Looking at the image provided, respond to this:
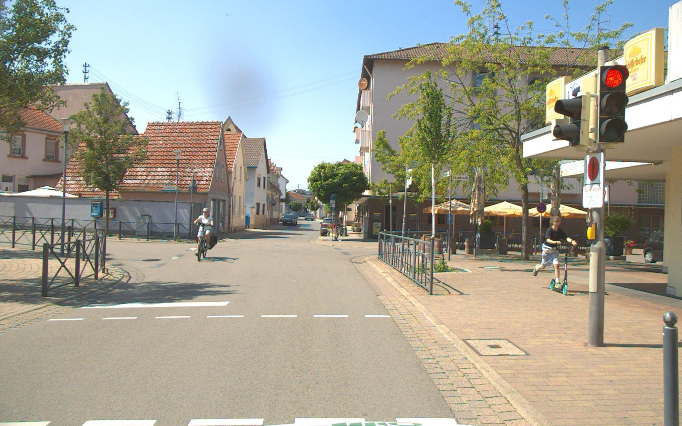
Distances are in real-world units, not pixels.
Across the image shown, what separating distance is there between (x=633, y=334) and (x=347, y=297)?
485cm

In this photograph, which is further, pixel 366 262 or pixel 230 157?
pixel 230 157

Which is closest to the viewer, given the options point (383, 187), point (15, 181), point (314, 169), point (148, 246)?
point (148, 246)

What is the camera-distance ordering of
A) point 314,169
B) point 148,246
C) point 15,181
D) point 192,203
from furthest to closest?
1. point 15,181
2. point 314,169
3. point 192,203
4. point 148,246

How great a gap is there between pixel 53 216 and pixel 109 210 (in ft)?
14.1

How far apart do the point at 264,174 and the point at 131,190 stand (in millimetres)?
25732

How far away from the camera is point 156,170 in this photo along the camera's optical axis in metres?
39.3

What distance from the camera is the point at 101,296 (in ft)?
36.2

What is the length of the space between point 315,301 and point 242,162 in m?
40.6

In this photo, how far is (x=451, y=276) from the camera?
537 inches

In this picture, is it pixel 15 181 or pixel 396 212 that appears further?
pixel 15 181

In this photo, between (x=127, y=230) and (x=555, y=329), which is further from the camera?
(x=127, y=230)

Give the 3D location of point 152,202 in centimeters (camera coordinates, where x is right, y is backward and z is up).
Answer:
(-1141, -3369, 42)

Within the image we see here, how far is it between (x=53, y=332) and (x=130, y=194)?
33137 millimetres

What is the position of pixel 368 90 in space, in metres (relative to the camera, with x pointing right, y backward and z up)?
(1.57, -41.48, 8.20)

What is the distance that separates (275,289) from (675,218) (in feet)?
25.7

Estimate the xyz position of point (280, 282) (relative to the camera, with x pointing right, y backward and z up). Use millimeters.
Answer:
(-1495, -12988, -1565)

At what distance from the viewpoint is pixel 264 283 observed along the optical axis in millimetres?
12739

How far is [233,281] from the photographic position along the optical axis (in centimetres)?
1336

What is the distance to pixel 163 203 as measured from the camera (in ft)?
110

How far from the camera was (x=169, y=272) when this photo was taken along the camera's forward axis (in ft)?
52.8

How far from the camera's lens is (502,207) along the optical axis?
33.9 m

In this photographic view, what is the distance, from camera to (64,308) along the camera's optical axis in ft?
30.8
